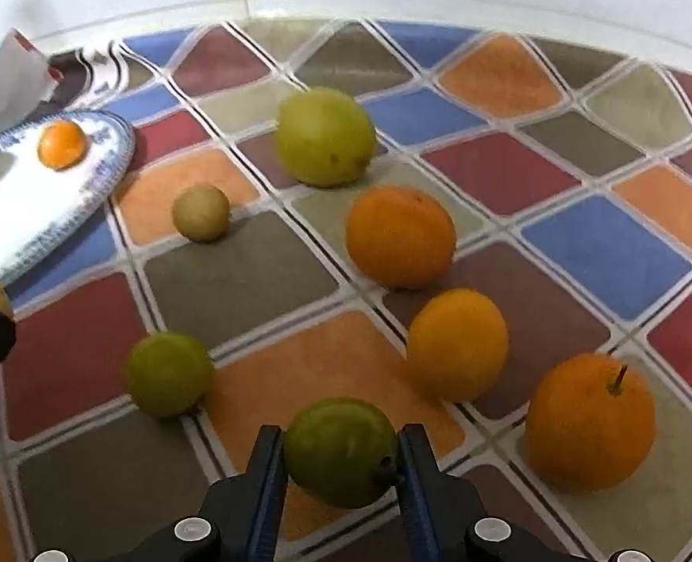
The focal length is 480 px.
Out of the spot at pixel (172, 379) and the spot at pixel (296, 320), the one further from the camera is the spot at pixel (296, 320).
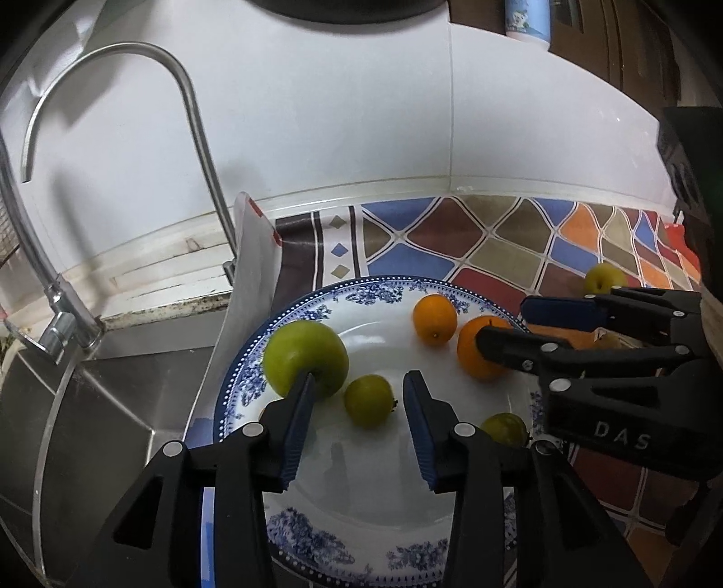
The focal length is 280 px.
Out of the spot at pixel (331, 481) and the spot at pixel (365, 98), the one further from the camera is the spot at pixel (365, 98).
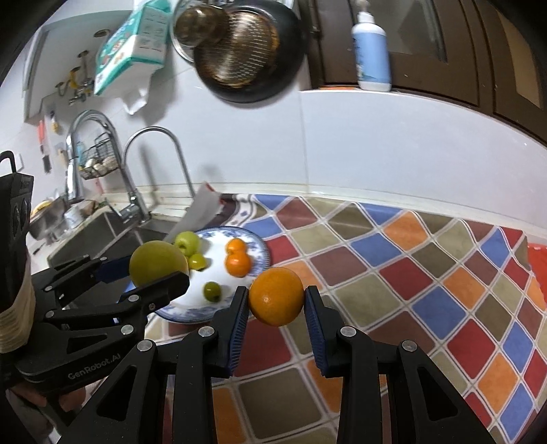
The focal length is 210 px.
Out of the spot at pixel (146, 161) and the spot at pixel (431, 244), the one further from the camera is the spot at pixel (146, 161).
